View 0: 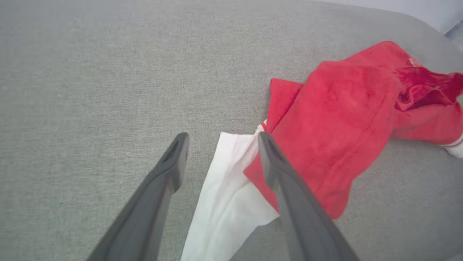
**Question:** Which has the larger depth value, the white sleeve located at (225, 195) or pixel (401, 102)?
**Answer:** pixel (401, 102)

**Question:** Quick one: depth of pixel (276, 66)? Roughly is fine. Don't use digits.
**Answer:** twenty-four centimetres

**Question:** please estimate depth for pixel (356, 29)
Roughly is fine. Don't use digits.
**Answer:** thirty-three centimetres

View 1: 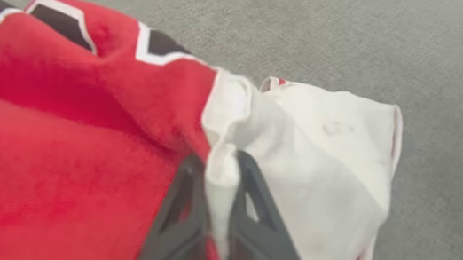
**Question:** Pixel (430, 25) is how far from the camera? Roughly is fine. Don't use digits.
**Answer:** thirty-seven centimetres

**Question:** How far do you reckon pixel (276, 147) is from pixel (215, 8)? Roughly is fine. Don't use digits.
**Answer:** twenty-one centimetres

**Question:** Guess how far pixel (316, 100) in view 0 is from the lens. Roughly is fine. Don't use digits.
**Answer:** sixteen centimetres

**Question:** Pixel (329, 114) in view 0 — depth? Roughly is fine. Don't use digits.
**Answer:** fifteen centimetres

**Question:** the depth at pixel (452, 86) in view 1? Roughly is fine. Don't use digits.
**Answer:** thirty centimetres

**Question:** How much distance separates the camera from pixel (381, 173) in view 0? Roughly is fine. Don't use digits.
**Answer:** twenty centimetres

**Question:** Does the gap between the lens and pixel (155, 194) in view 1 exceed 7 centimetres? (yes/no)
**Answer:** yes

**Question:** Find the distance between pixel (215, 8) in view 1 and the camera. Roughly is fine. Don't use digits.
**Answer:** thirty centimetres

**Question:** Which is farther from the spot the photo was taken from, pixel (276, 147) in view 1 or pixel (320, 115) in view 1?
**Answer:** pixel (320, 115) in view 1

